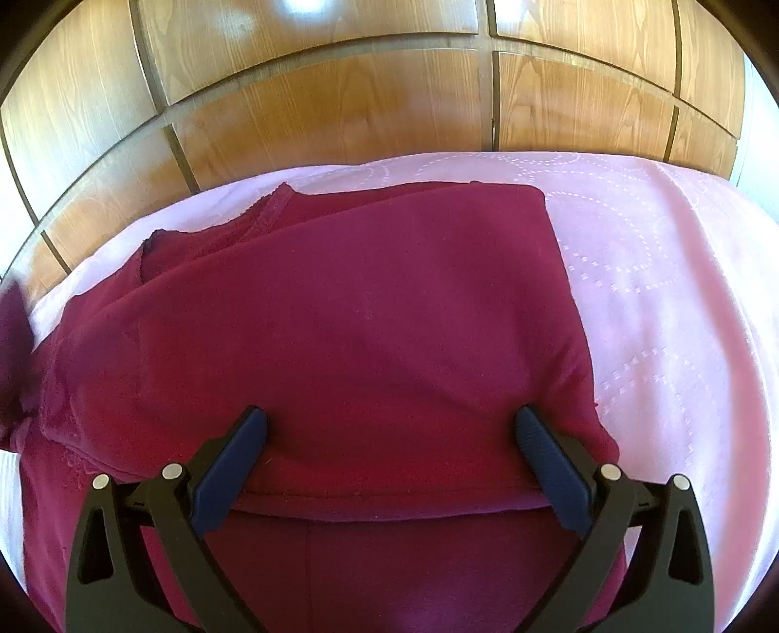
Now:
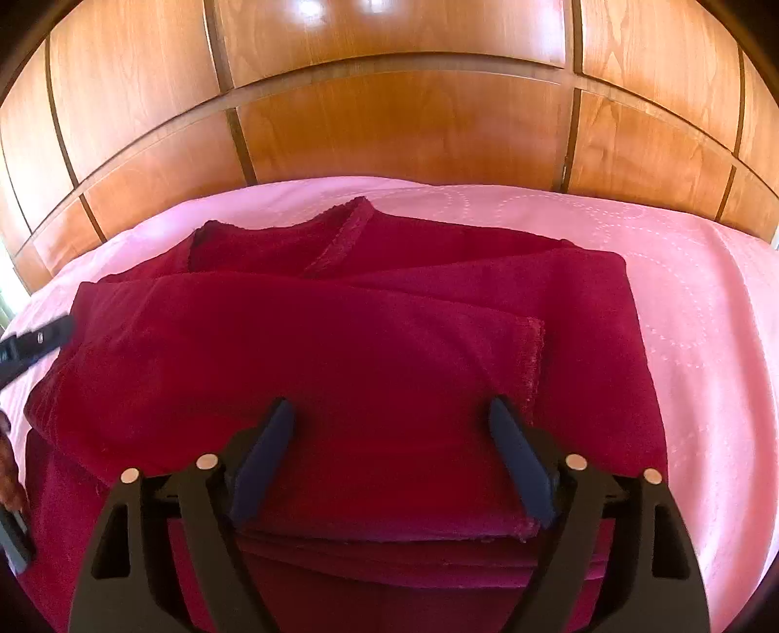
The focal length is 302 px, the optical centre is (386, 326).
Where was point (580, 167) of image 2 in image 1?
[508, 125]
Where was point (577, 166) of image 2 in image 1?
[505, 125]
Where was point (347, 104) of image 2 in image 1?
[273, 103]
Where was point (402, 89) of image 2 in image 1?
[321, 80]
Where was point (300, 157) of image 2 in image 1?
[236, 159]
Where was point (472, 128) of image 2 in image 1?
[394, 105]
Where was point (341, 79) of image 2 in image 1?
[264, 81]
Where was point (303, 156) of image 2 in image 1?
[239, 158]
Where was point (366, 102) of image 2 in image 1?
[289, 98]
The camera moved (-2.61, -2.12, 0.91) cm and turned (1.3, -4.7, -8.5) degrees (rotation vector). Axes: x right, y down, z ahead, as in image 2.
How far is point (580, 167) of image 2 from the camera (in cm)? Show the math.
In image 1: (508, 125)
Lens distortion: too large to triangulate
Estimated depth ≈ 26.6 cm
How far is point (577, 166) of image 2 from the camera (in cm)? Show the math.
In image 1: (505, 125)
Lens distortion: too large to triangulate
Estimated depth ≈ 26.7 cm
